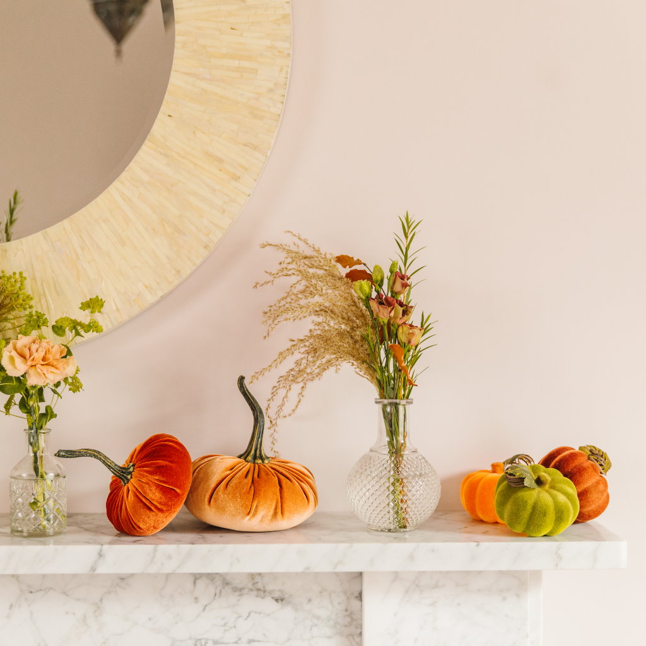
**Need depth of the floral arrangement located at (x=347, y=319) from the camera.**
~1.037 m.

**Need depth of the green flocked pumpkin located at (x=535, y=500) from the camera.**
~0.980 m.

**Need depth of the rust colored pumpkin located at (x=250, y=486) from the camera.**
~1.005 m.

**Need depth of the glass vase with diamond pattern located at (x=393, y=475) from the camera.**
~1.013 m.

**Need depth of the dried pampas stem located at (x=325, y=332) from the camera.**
~1.041 m.

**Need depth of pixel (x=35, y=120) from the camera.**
~1.117 m.

